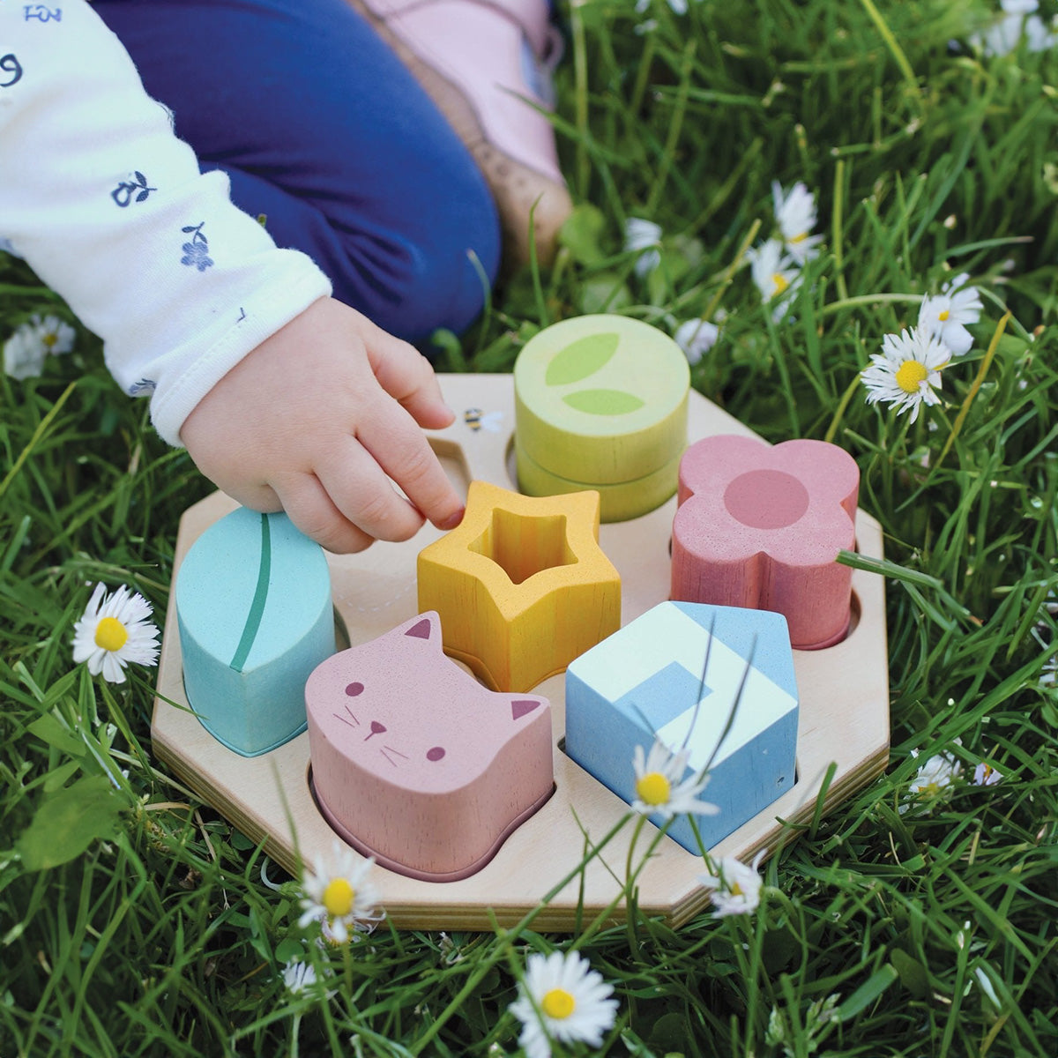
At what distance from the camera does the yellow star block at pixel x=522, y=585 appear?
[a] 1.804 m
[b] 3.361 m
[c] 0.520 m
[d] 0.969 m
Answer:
[c] 0.520 m
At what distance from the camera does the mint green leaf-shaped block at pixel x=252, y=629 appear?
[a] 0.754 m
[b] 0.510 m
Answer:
[b] 0.510 m
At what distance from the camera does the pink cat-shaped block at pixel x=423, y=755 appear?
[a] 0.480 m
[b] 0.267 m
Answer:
[a] 0.480 m
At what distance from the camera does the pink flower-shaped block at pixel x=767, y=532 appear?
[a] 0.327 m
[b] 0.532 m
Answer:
[b] 0.532 m
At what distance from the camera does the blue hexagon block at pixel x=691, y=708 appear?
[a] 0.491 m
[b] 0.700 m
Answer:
[a] 0.491 m
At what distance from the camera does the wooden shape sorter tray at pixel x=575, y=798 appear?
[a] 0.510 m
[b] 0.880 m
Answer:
[a] 0.510 m
